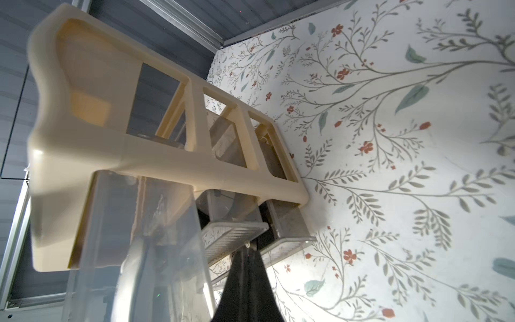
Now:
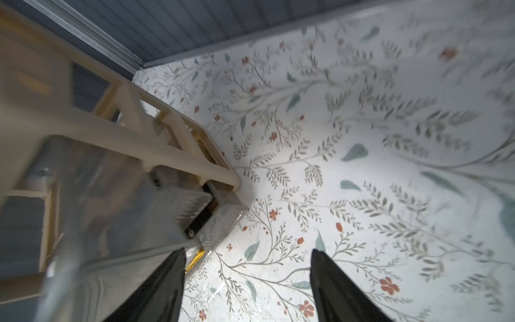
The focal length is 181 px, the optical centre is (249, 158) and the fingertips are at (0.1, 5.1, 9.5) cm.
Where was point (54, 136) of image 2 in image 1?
[100, 171]
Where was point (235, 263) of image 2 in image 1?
[291, 289]
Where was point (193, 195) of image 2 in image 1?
[244, 227]
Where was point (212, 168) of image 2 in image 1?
[275, 185]
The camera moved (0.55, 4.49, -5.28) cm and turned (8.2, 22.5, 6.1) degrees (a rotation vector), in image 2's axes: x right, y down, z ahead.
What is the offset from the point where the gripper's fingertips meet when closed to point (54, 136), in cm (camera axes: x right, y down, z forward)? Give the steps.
Same point in image 1: (100, 171)
Lens distortion: small
Without the rotation = (100, 171) rotated by (-8.2, -22.5, -6.1) degrees = (-97, 248)
Disparity in x = -97 - 54 = -151 px
Pixels from centre = -97 - 249 = -346 px
Depth = (focal length * move right - pixels from centre * move ahead) / disparity = (181 * 0.55 - (-346) * (-5.28)) / (-151) = (99.55 - 1826.88) / (-151) = -1727.33 / (-151) = 11.4 cm
Right of the camera ~ -12.4 cm
Down from the camera ~ -1.2 cm
From the fingertips = (right, down, depth) - fingertips = (-12.4, -1.2, 11.4) - (0.1, 5.1, 9.5) = (-12.5, -6.3, 1.9) cm
If I closed now, would that point be between the fingertips? no
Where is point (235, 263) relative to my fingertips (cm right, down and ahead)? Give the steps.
Same point in image 1: (291, 289)
Lens distortion: small
Without the rotation = (291, 289) rotated by (-8.2, -22.5, -6.1) degrees = (236, 326)
Disparity in y = 326 - 263 = 63 px
Pixels from centre = 326 - 158 = 168 px
Depth = (focal length * move down - pixels from centre * move ahead) / disparity = (181 * 4.49 - 168 * (-5.28)) / 63 = (812.69 - (-887.04)) / 63 = 1699.73 / 63 = 27.0 cm
Right of the camera ~ -2.2 cm
Down from the camera ~ 14.7 cm
From the fingertips = (right, down, depth) - fingertips = (-2.2, 14.7, 27.0) - (0.1, 5.1, 9.5) = (-2.3, 9.6, 17.5) cm
If I closed now, would that point be between the fingertips? no
